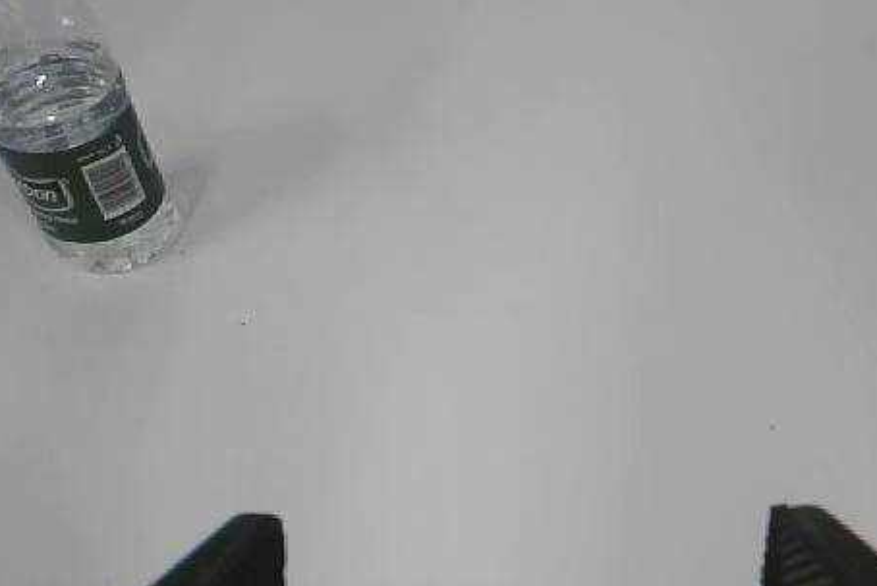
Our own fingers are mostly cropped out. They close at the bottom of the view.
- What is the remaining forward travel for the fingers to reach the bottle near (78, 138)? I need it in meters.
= 0.290
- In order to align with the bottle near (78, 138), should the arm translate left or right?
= left
